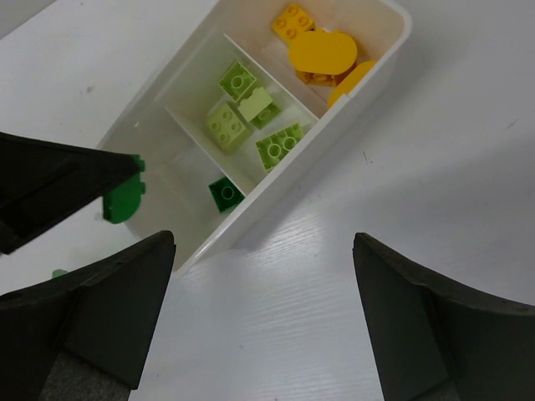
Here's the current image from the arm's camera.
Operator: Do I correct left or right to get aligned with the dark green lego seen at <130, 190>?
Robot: left
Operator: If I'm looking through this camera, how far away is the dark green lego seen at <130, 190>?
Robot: 21.7 centimeters
